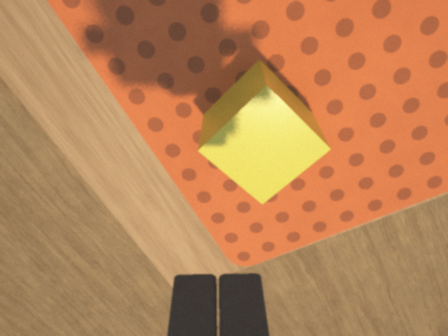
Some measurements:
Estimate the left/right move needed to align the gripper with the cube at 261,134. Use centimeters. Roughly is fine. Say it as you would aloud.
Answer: right two centimetres
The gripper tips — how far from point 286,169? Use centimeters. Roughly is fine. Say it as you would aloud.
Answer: nine centimetres
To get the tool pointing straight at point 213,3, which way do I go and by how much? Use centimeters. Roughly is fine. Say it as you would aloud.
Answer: left zero centimetres, up seven centimetres
